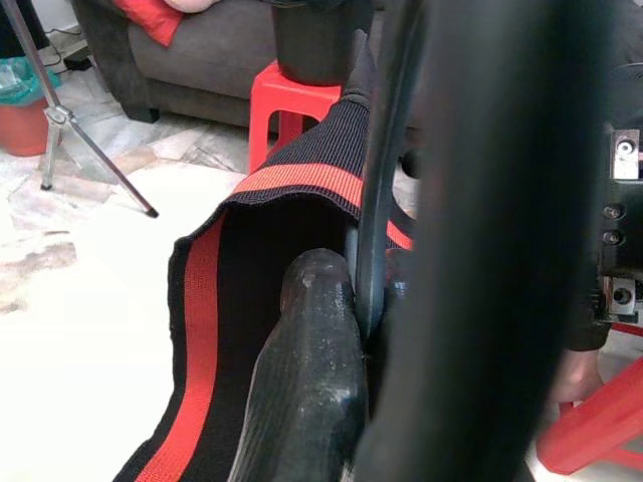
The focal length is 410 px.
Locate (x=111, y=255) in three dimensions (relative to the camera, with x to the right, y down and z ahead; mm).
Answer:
(-567, 45, 1089)

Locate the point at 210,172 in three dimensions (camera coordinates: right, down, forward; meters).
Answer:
(-0.374, -0.224, 1.359)

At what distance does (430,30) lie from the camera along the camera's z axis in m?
0.063

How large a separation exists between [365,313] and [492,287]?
0.025 metres

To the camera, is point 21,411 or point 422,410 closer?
point 422,410

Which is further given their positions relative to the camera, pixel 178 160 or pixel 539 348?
pixel 178 160

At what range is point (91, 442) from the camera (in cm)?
77.5

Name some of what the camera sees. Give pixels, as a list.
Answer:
- dark hanger [374, 191]

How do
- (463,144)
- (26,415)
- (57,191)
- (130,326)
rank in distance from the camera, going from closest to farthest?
(463,144) → (26,415) → (130,326) → (57,191)

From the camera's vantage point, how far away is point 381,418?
83 mm

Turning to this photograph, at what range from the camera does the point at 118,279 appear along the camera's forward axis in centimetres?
103.5

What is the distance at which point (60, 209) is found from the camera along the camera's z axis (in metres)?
1.204

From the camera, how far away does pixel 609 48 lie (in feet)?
0.171

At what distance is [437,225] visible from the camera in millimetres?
66

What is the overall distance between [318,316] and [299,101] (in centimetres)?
98.4

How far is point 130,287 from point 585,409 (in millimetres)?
1016

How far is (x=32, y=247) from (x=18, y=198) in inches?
9.56

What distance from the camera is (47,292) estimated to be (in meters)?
0.999
